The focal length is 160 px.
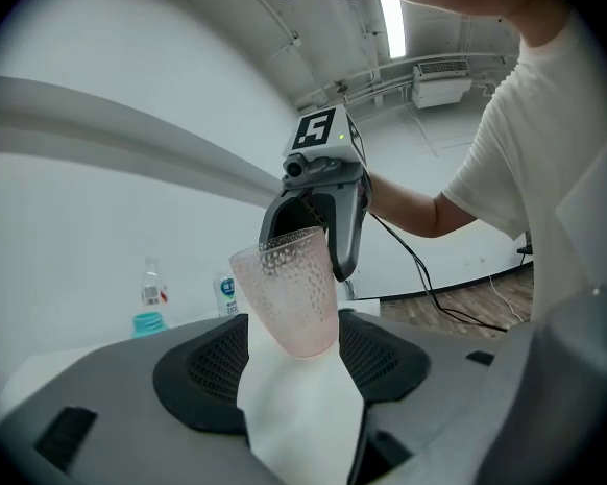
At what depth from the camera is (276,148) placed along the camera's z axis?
3.588 feet

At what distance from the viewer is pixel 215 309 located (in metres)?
0.61

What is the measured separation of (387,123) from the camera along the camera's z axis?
2.08m

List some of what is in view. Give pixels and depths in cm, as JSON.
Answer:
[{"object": "cup", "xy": [287, 293], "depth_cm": 9.3}]

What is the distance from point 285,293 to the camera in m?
0.09

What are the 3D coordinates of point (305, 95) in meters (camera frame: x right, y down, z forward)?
(0.043, -2.021, 1.686)

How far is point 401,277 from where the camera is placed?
2125 mm

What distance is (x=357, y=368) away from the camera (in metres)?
0.07

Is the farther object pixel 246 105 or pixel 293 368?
pixel 246 105

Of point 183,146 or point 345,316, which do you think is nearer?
point 345,316

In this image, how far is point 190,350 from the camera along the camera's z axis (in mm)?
44

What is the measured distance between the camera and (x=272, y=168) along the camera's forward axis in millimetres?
988

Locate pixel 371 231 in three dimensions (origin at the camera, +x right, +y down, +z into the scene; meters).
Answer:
(1.032, -0.170, 2.284)

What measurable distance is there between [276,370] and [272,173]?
3.354ft

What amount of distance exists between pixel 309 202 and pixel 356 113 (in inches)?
122.19

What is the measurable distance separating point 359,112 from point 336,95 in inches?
26.36

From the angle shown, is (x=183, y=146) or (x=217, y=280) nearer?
(x=217, y=280)

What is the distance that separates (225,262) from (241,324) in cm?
72.6
